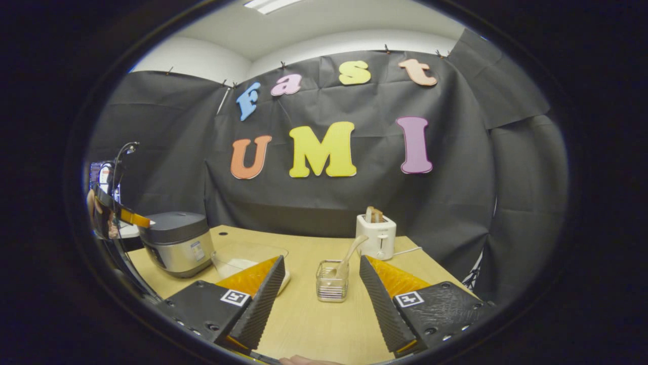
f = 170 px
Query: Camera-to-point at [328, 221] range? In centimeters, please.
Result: about 81.9 cm
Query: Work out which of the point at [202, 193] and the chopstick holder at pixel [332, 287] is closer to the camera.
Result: the chopstick holder at pixel [332, 287]
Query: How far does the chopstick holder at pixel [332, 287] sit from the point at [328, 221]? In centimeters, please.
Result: about 50.9 cm
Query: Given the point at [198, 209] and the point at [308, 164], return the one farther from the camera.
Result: the point at [198, 209]
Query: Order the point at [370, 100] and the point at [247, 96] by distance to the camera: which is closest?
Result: the point at [370, 100]
